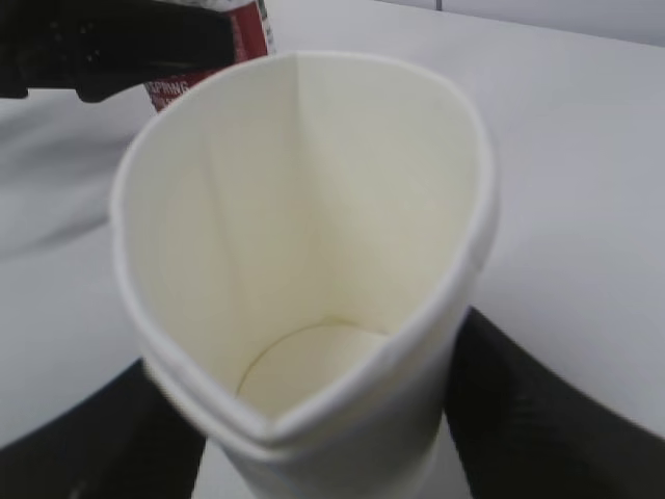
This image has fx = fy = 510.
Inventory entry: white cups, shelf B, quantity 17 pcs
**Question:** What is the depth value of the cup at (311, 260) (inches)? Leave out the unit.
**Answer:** 5.8

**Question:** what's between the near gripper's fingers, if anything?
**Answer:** A white cup is between the fingers.

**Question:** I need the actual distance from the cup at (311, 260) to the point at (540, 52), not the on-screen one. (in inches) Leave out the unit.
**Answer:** 12.1

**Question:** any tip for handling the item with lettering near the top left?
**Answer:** Grip its sides gently, don't squeeze.

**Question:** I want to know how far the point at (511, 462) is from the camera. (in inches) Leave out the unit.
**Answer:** 3.2

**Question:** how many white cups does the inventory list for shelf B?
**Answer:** 17 pcs

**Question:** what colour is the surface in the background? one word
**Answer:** White

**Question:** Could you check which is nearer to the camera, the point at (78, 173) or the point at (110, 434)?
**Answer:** point at (110, 434)

